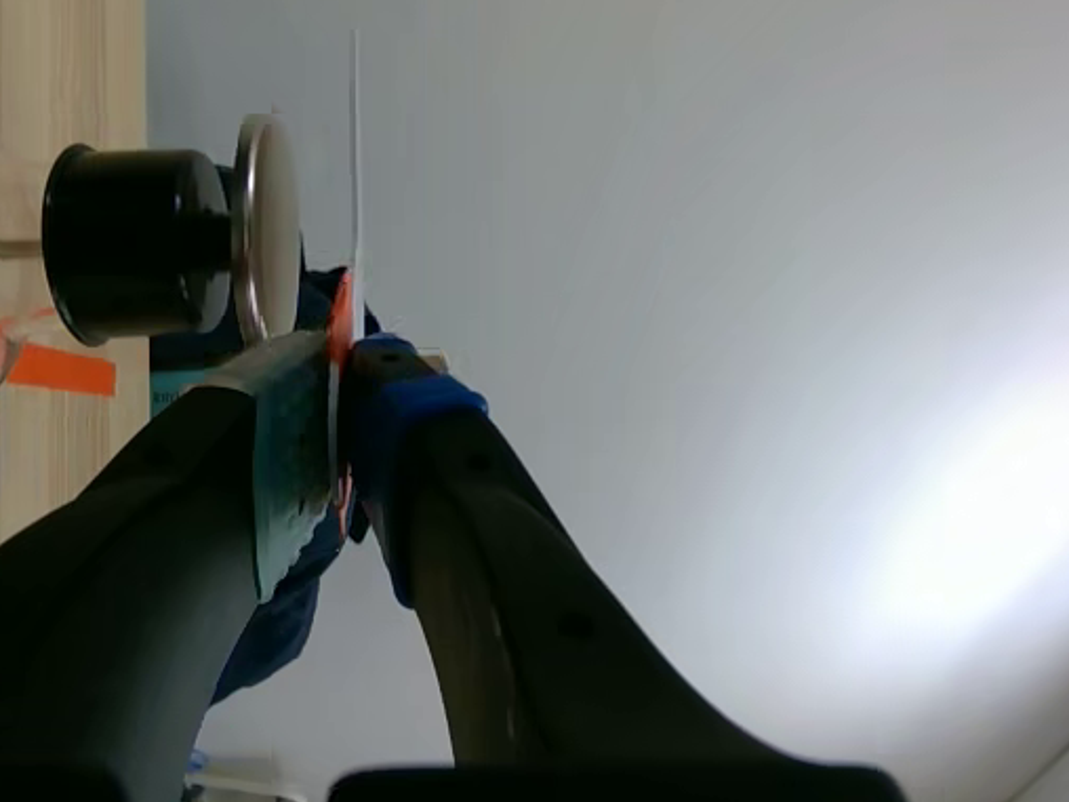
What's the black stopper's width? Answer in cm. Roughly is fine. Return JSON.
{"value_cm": 3}

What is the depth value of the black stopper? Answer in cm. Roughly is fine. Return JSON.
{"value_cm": 15}

